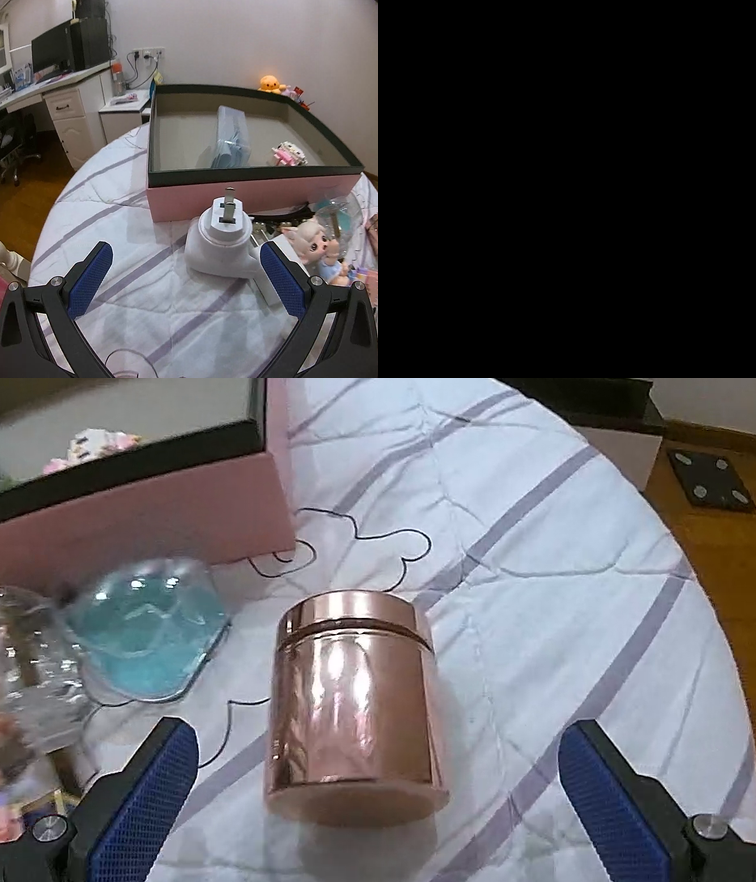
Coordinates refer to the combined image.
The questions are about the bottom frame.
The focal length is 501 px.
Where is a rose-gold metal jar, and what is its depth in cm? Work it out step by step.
Pixel: (357, 704)
Edge pixels: (270, 709), (430, 709)
Size in the image = 430 - 270 = 160 px
Physical size ≈ 3.9 cm
Distance = focal length * physical size / size in the image = 501 * 3.9 / 160 = 12.2 cm
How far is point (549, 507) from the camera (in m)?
0.196
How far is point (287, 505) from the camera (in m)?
0.179
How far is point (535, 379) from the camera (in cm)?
95.7
